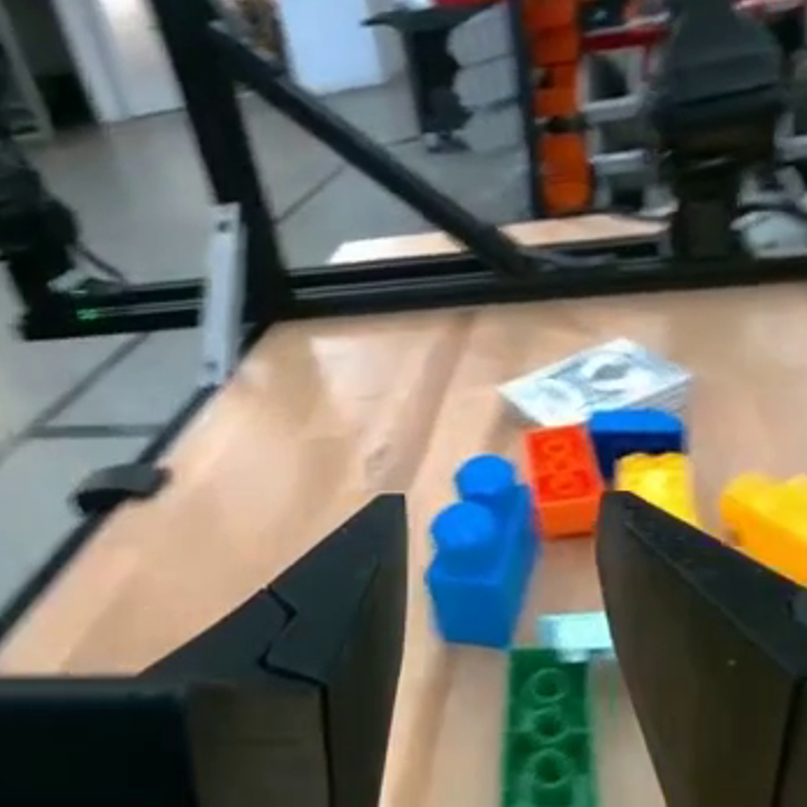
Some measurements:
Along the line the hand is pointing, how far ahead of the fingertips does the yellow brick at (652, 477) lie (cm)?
~22 centimetres
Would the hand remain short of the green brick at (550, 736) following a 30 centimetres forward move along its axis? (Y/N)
N
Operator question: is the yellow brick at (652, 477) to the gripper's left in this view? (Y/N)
N
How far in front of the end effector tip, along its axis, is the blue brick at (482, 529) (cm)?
~16 centimetres
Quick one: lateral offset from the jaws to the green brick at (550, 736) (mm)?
31 millimetres right
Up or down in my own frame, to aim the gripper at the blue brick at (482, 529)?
down
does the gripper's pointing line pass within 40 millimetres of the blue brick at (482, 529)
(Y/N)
N
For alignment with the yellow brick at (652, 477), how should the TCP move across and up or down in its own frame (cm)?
9 centimetres right, then 11 centimetres down
